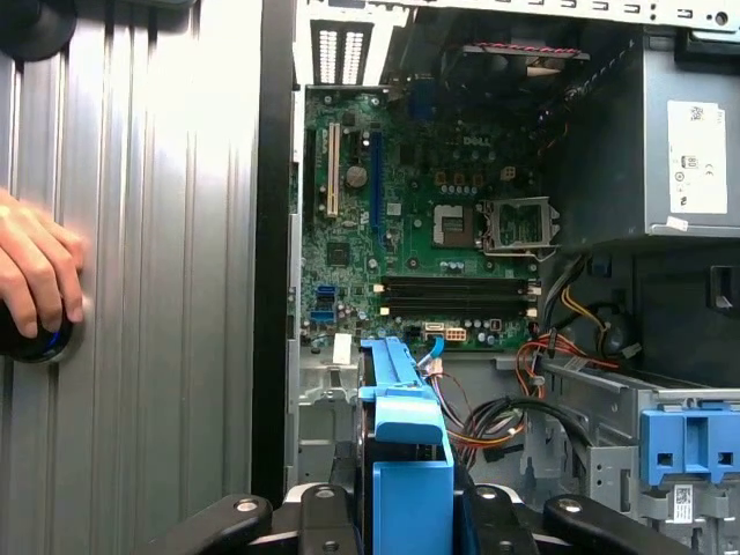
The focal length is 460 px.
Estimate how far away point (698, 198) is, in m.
0.314
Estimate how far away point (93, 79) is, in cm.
43.0
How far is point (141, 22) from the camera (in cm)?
43.5
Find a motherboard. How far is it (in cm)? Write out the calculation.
Location: (430, 228)
Endpoints: (423, 343), (433, 110)
Size in the image = √((433 - 423)² + (343 - 110)²) = 233 px
Actual size ≈ 22.5 cm
Depth = focal length × actual size / size in the image = 460 × 22.5 / 233 = 44.4 cm
